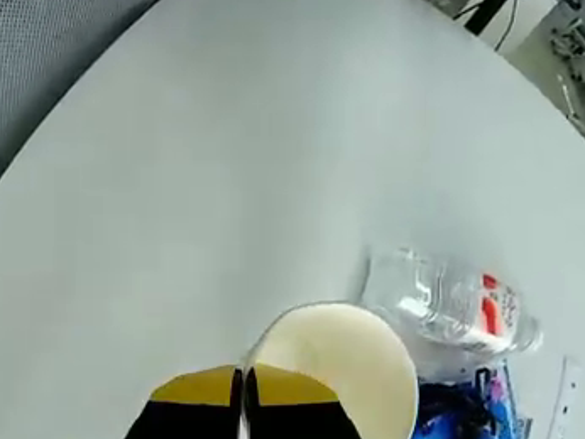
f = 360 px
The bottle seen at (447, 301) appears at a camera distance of 212mm.
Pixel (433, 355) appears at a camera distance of 233mm.
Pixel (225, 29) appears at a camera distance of 294mm.
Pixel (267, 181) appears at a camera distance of 250mm.
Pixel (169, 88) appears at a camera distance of 251mm.
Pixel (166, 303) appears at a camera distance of 198mm.
